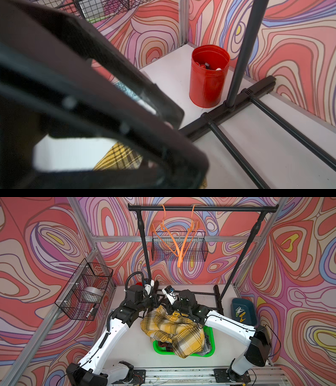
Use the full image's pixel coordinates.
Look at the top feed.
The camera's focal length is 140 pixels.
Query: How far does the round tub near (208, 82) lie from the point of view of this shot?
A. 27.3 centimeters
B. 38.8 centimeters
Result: B.
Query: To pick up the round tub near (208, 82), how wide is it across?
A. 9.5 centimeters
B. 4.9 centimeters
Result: A.
